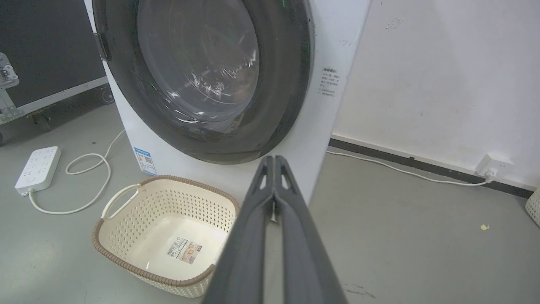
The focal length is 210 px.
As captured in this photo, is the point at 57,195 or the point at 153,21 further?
the point at 57,195

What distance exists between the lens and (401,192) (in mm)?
825

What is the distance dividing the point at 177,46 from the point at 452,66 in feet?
2.940

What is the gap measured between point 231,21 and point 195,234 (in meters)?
0.562

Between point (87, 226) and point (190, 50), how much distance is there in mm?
606

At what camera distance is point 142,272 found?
0.380 metres

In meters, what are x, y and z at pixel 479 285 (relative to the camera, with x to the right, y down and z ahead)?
(0.608, 0.390, 0.545)

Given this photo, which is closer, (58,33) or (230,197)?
(230,197)

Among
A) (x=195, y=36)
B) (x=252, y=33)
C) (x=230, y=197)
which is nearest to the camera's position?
(x=252, y=33)

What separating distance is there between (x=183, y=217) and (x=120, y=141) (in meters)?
0.587

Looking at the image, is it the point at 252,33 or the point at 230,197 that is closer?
the point at 252,33

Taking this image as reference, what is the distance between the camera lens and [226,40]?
1.358 ft

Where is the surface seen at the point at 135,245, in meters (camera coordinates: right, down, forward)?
(-0.368, 0.263, 0.558)

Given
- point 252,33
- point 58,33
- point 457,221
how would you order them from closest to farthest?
point 252,33 → point 457,221 → point 58,33

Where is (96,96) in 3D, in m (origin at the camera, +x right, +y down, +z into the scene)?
(-1.031, -0.322, 1.207)

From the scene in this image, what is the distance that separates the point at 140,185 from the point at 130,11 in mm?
413

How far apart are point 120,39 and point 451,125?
44.76 inches

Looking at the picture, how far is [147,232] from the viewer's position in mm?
594

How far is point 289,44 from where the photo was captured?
0.307m

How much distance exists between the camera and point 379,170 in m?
0.929

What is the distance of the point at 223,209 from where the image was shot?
57.7cm

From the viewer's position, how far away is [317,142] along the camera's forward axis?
42.8cm

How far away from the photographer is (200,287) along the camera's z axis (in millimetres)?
413
